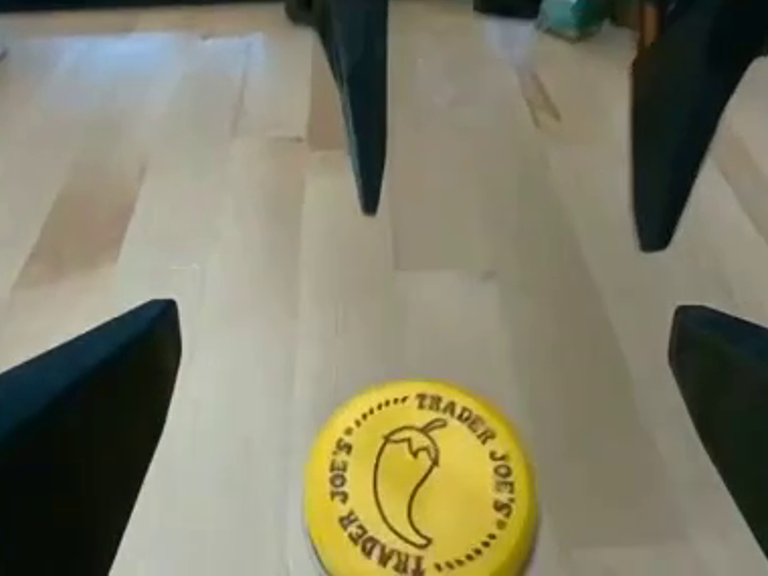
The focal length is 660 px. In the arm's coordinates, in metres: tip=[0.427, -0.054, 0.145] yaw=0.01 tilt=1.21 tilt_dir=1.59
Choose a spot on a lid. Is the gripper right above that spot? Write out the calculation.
Lid: at (417, 477)
Spot straight below the gripper: (404, 459)
Gap right in the image ≈ 0.003 m
Gap up in the image ≈ -0.004 m
Image right, in the arm's axes = (cos(yaw), sin(yaw)) = (cos(0.01), sin(0.01)) = (1.000, 0.010)
Image up, in the arm's axes = (-sin(yaw), cos(yaw)) = (-0.010, 1.000)
Move = gap right · image right + gap up · image up = 0.003 · (1.000, 0.010) + (-0.004) · (-0.010, 1.000) = (0.003, -0.004) m
Target = tip + move = (0.427, -0.054) + (0.003, -0.004) = (0.430, -0.058) m
Distance to move = √(0.003² + (-0.004)²) = 0.005 m
Lined up (within 0.02 m)? 0.005 < 0.02, so yes
